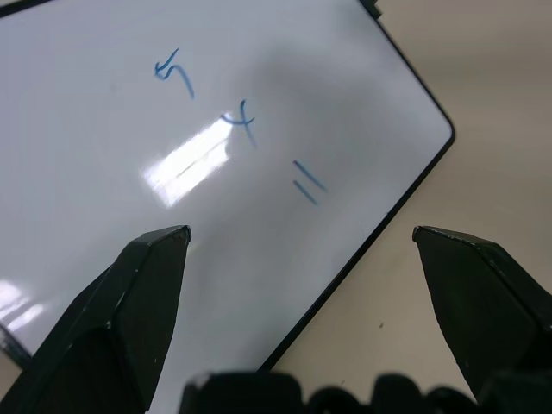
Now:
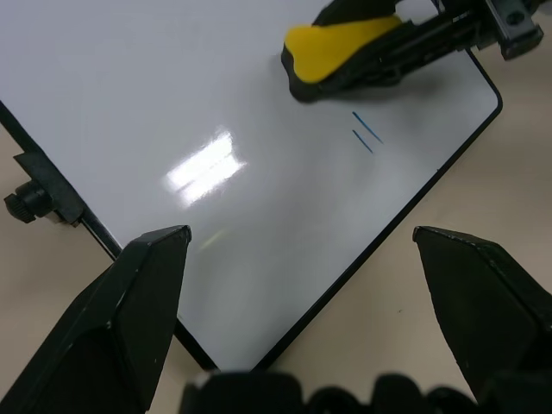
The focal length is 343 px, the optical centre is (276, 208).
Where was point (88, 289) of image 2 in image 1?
on the gripper
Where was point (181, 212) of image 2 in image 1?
hidden
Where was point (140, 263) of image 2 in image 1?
on the gripper
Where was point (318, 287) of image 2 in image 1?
[269, 342]
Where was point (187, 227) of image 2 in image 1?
on the gripper
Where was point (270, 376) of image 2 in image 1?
on the gripper
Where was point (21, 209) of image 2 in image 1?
out of view
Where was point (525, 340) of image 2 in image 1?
on the gripper
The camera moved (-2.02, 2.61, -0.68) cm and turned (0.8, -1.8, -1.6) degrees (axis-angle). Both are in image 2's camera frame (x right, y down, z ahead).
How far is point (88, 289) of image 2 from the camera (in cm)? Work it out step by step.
In image 1: it moves with the camera, so can't triangulate
Estimated depth ≈ 6.5 cm
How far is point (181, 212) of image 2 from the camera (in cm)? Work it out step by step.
In image 1: hidden, so can't triangulate
Estimated depth ≈ 14.6 cm
